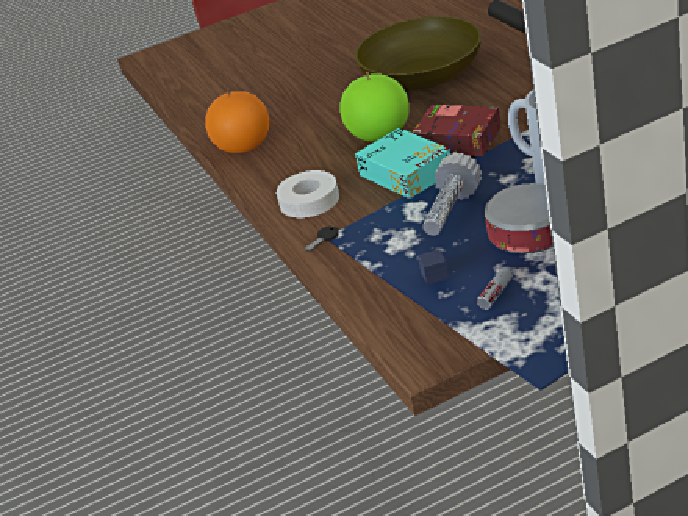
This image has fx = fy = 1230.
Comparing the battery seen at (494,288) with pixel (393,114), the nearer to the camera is the battery seen at (494,288).
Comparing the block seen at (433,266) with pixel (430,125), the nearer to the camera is the block seen at (433,266).
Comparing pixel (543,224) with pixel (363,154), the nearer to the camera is pixel (543,224).
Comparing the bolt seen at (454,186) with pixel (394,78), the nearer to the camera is the bolt seen at (454,186).
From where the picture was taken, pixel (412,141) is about one hundred forty-one centimetres away.
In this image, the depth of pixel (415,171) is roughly one hundred thirty-five centimetres.
